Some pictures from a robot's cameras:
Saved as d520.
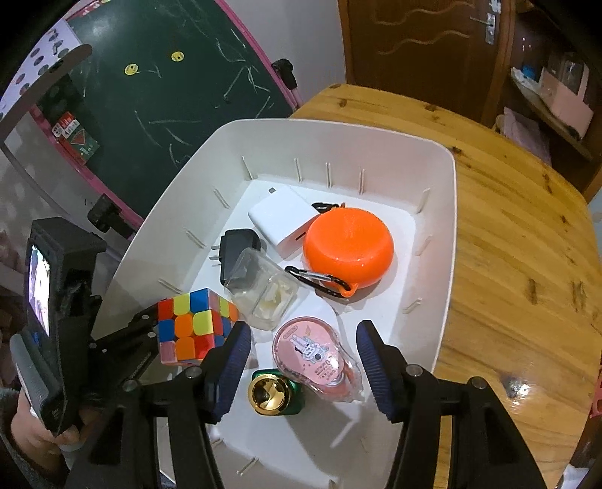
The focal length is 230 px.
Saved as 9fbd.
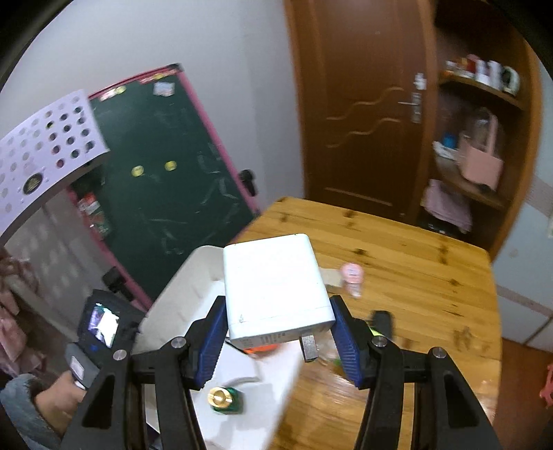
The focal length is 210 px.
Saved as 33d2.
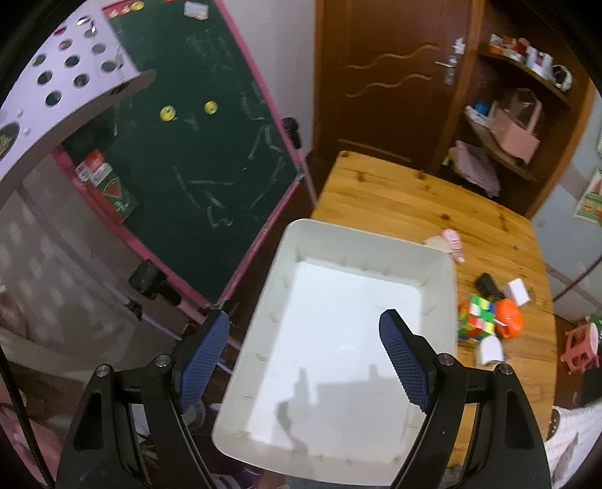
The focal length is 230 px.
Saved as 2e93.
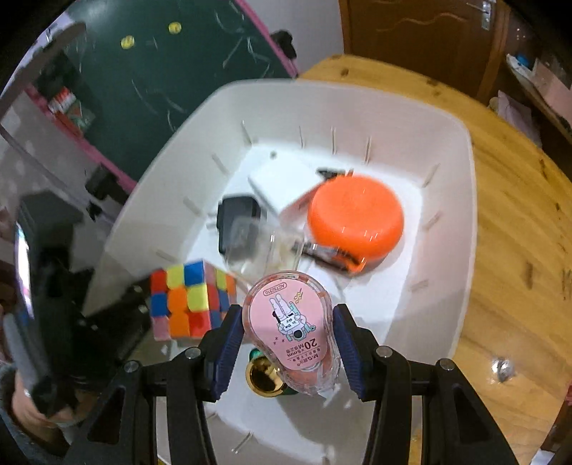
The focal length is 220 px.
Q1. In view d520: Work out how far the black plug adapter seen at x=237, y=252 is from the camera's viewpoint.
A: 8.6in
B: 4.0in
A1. A

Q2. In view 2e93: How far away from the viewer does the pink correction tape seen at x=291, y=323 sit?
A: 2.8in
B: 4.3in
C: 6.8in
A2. B

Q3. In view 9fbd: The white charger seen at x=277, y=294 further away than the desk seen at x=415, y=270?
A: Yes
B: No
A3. B

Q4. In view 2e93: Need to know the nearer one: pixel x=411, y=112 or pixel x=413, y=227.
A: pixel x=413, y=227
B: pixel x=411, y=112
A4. B

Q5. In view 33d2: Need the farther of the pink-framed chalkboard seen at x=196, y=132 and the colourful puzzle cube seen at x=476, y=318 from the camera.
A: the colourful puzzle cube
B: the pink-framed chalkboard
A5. B

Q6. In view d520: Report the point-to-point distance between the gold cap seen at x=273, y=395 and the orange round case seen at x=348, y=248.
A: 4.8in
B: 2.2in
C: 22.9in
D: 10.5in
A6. A

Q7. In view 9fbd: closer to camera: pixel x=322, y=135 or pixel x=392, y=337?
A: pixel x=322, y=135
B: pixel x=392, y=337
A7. B

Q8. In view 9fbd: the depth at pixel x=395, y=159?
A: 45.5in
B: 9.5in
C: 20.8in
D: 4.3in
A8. A

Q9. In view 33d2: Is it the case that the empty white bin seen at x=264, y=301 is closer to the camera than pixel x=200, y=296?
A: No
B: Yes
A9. B

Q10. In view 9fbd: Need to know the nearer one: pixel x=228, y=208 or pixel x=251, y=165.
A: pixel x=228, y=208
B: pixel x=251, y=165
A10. A

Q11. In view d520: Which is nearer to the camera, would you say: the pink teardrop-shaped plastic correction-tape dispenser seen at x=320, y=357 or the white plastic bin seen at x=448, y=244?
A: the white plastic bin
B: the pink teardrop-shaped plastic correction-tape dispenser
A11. A

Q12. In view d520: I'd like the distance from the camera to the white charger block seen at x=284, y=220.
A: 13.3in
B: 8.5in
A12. B

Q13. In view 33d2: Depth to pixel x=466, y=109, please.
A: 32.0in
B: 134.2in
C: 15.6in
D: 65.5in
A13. A

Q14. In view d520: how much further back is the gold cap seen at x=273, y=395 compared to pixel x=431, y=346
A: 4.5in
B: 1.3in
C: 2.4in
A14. B

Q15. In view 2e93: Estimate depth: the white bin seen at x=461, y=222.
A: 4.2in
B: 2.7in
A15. A

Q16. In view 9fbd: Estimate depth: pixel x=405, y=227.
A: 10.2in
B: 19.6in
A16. B

